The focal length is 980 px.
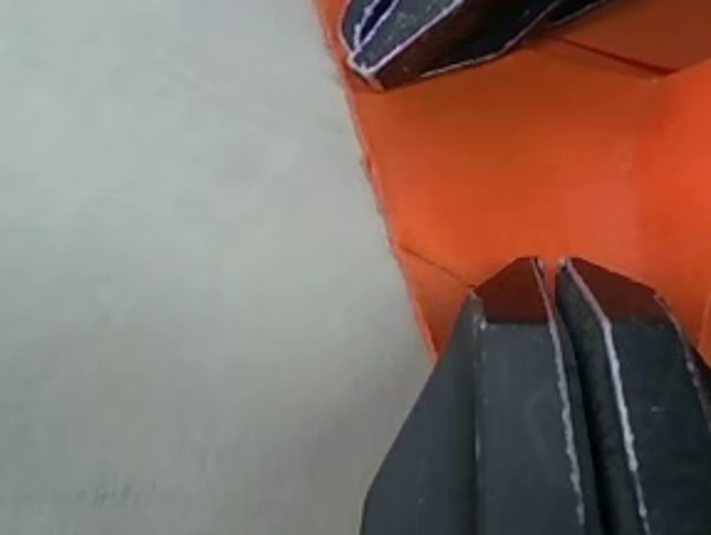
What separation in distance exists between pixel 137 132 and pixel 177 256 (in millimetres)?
18

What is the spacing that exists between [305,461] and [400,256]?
2.4cm

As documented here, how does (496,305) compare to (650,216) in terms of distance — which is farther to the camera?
(650,216)

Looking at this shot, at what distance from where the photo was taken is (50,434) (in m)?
0.097

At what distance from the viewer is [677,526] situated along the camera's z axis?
60 mm

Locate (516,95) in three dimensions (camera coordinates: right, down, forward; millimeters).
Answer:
(19, -21, 116)

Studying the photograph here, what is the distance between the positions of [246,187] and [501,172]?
2.9 centimetres

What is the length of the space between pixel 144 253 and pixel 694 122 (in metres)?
0.065

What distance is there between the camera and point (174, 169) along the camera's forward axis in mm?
116

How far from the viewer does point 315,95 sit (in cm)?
12.0

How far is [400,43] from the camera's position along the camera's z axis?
0.106 m

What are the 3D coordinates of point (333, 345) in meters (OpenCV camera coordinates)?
(-0.002, 0.008, 0.105)

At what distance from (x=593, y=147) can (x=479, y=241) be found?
2.0cm

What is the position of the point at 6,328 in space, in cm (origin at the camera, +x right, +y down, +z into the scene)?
(-3.5, 0.6, 10.3)

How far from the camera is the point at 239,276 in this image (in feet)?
0.357

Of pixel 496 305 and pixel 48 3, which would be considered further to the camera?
pixel 48 3

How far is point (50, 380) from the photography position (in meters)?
0.100

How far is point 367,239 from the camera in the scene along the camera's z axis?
0.109 metres

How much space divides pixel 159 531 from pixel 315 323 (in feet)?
0.087

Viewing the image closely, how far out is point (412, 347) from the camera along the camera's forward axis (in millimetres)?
106
